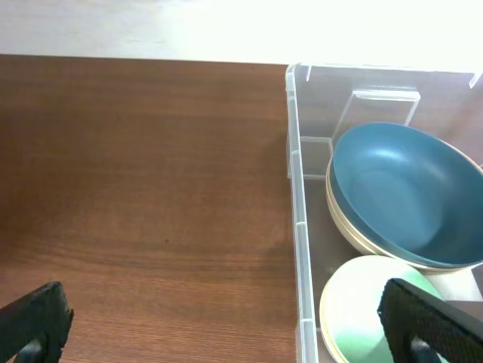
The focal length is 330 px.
1. How far does the camera sit from the blue bowl seen at (419, 198)?
About 42.8 cm.
2. Please say if the blue bowl seen at (419, 198) is on the left or right of the tool.
Right.
